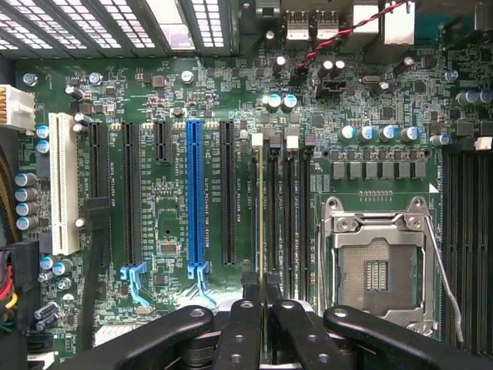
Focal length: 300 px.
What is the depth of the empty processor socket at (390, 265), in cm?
19.9
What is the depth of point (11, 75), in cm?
19.2
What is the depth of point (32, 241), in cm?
19.2
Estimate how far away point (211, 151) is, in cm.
19.6
